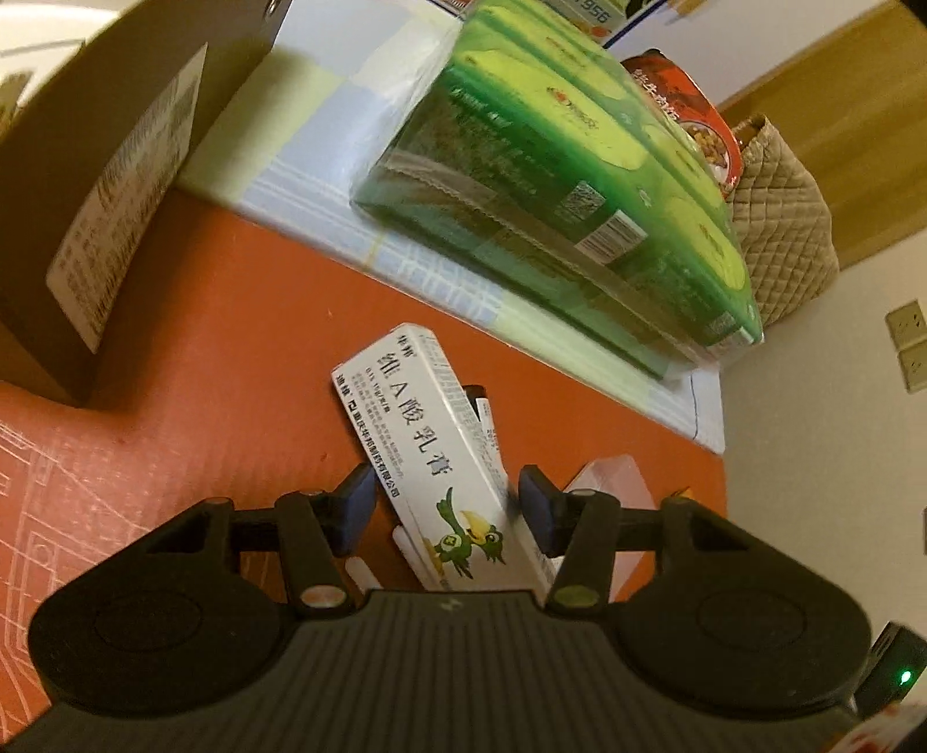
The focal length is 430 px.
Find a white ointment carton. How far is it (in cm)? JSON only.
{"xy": [431, 446], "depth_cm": 14.7}
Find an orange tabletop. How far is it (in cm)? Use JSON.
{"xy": [243, 370], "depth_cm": 16.0}
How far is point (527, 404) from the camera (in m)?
0.237
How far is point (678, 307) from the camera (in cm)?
23.0
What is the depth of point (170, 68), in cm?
8.4
